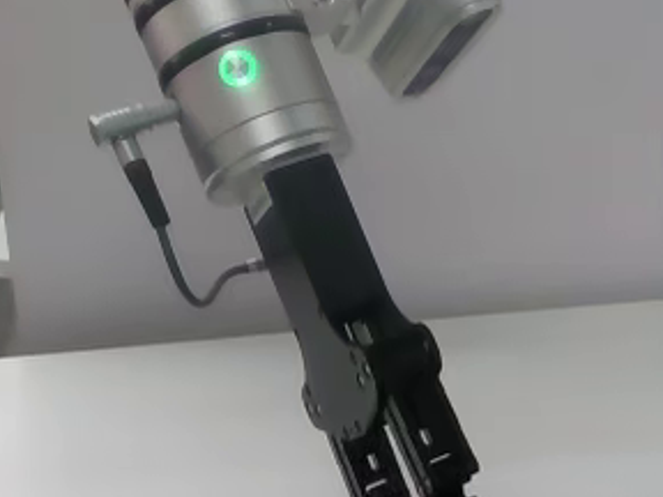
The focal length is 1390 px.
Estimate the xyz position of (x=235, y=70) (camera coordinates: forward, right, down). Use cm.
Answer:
(47.5, -3.2, -6.0)

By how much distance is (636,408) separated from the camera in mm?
672

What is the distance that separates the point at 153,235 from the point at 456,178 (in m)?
0.182

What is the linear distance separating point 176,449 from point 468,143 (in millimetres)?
270

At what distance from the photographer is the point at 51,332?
843mm

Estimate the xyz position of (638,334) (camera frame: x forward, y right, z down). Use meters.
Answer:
(0.775, 0.173, 0.048)

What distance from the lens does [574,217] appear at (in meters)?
0.840

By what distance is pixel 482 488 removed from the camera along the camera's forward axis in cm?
59.9

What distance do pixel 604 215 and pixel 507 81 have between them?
10.3cm

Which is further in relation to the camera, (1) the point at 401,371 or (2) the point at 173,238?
(2) the point at 173,238

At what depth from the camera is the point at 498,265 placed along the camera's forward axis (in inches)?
33.30

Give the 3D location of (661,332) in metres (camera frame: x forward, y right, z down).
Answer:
(0.778, 0.187, 0.047)

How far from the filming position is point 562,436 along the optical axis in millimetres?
647

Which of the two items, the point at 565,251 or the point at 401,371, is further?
the point at 565,251

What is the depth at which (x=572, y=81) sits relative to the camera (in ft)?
2.681

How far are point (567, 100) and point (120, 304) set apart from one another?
0.955 ft

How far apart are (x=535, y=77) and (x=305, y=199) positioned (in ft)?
1.211

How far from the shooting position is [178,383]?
29.68 inches

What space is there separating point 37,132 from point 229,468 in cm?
26.3

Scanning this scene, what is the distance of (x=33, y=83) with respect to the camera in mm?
803
